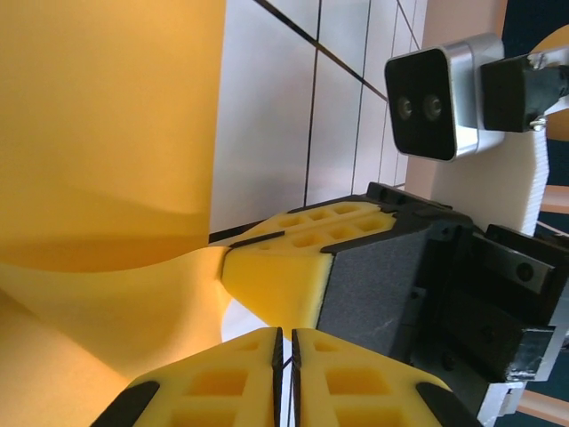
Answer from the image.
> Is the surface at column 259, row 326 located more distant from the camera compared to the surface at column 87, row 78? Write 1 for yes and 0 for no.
1
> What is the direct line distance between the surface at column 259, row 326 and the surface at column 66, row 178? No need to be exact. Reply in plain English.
Estimated: 0.13 m.
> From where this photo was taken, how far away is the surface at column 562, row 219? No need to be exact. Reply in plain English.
Roughly 0.54 m.
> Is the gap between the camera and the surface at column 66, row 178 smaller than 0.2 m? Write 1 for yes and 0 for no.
1
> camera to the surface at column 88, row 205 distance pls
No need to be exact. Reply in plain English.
Somewhere near 0.09 m.
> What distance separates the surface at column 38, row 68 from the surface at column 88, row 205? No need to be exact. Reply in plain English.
Somewhere around 0.03 m.
